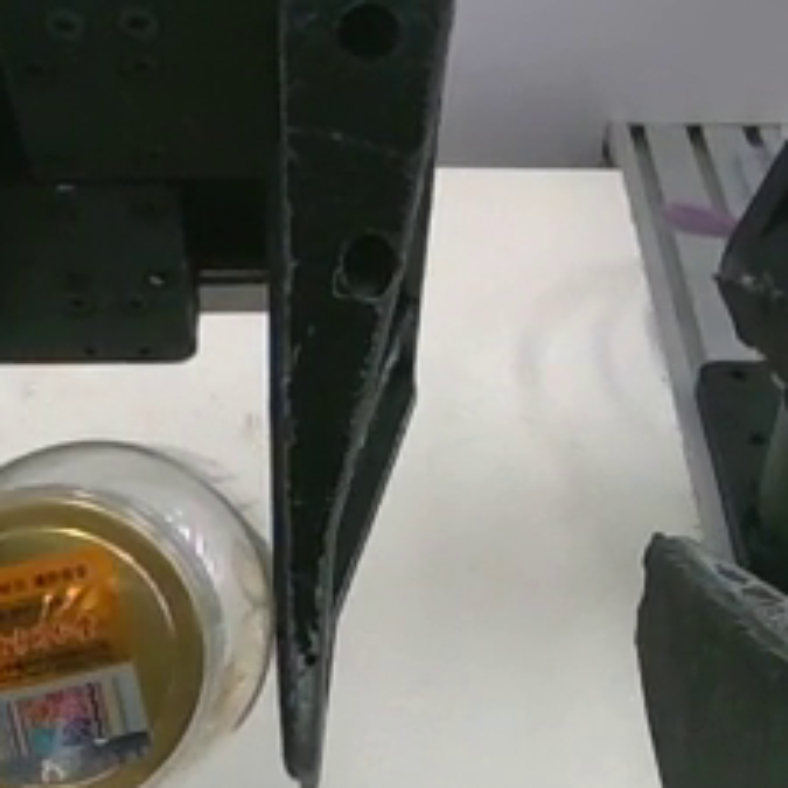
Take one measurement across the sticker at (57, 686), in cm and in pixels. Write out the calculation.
True size ≈ 2.6 cm
Endpoints: (30, 560), (78, 779)
Size in the image = √((78 − 30)² + (779 − 560)²) = 224 px
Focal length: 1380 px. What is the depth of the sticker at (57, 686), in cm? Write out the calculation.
Distance from the camera = focal length × true size / size in the image = 1380 × 2.6 / 224 = 16.0 cm
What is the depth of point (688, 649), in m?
0.125
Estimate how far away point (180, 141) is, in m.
0.203
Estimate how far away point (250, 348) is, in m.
0.577
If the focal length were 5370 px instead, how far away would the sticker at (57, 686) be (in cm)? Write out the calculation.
Distance from the camera = focal length × true size / size in the image = 5370 × 2.6 / 224 = 62.3 cm
